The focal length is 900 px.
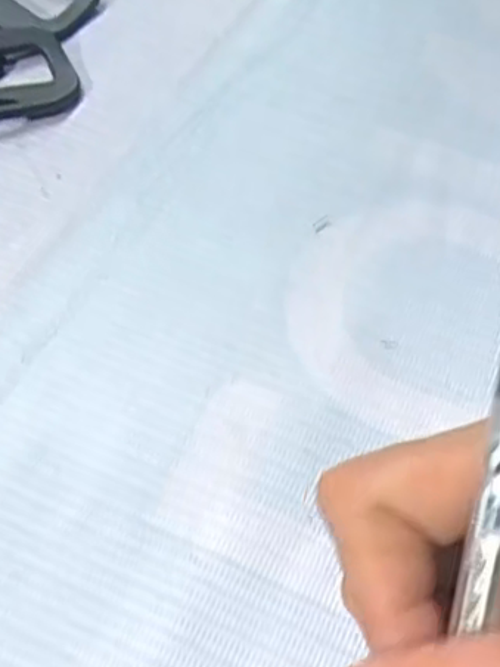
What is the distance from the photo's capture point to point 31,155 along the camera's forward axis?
296 mm

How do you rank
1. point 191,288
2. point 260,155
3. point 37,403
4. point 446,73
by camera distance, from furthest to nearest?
point 446,73
point 260,155
point 191,288
point 37,403

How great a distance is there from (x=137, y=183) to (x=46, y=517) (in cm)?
11.4

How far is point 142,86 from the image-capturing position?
0.32 metres

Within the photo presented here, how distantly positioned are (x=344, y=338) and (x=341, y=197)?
57 mm

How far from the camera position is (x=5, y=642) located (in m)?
0.20

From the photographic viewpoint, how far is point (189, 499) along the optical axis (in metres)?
0.22

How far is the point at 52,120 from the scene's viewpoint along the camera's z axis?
0.998 ft

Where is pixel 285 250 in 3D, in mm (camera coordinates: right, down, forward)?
(11, -25, 272)

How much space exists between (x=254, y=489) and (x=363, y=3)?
8.23 inches

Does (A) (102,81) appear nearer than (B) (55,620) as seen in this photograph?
No

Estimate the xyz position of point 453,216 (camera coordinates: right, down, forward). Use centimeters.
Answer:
(6.5, -3.7, 28.6)

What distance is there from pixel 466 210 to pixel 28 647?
0.604 ft

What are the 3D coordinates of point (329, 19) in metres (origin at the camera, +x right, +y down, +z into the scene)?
(0.030, -0.118, 0.342)

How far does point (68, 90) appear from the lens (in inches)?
12.29

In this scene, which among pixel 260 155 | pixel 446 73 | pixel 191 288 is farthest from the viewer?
pixel 446 73

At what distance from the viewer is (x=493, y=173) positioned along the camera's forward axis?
29.8cm

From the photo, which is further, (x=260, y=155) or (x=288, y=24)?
(x=288, y=24)

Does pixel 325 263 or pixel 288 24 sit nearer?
pixel 325 263

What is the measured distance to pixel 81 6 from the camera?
34.4 cm

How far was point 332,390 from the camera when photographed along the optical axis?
24.2cm

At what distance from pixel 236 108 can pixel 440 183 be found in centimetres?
7.4

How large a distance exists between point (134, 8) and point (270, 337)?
16.2 cm
